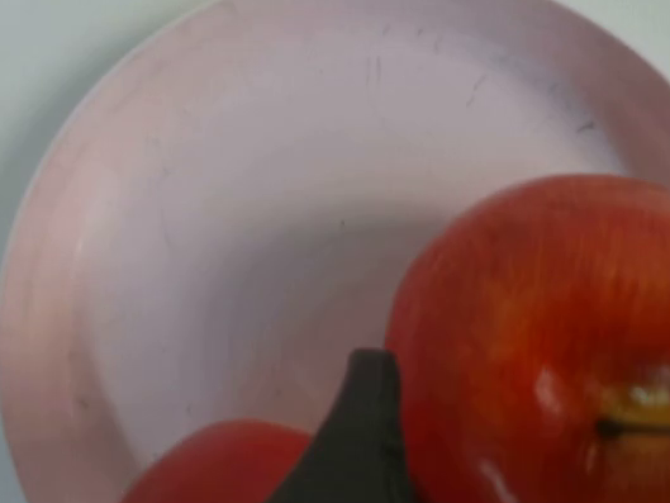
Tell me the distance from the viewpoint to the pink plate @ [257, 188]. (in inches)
About 8.1 in
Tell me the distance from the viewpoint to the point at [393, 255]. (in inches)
About 7.9 in
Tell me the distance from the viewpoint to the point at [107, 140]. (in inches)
About 8.2 in
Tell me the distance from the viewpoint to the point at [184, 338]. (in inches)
About 8.2 in
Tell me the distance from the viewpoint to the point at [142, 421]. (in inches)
About 8.2 in
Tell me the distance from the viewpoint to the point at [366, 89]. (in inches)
About 7.9 in
